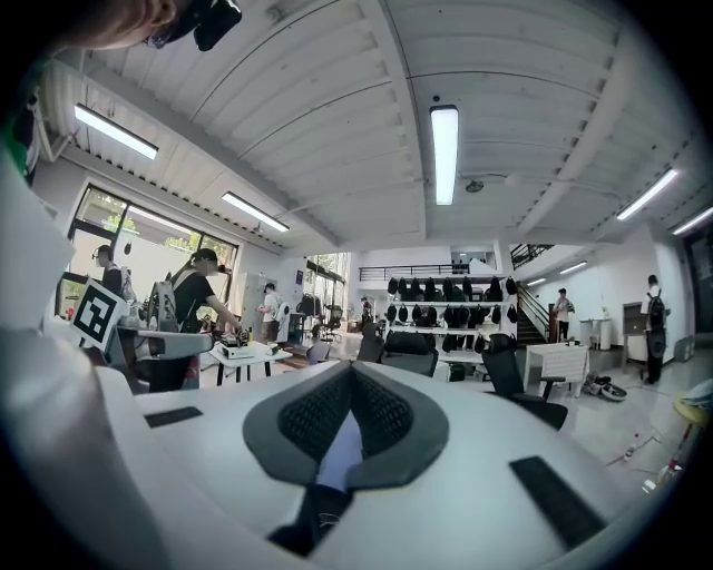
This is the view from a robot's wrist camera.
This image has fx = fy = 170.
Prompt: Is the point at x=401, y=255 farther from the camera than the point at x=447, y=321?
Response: yes

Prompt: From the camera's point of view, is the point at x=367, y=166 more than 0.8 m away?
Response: yes

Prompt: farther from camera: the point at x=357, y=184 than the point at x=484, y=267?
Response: no

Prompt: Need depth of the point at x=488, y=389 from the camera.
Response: about 1.85 m

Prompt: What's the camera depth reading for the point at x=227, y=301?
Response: about 3.47 m

